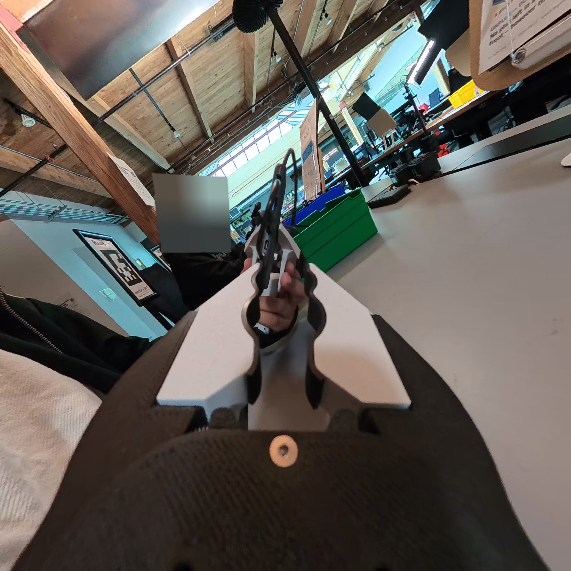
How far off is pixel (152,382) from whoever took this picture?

2.6 in

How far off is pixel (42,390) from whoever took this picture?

9.4 in

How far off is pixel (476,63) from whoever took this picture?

12.0 in

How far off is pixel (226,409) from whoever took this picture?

2.4 in

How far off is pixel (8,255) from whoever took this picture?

128.8 in

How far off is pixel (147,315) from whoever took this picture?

179.4 in

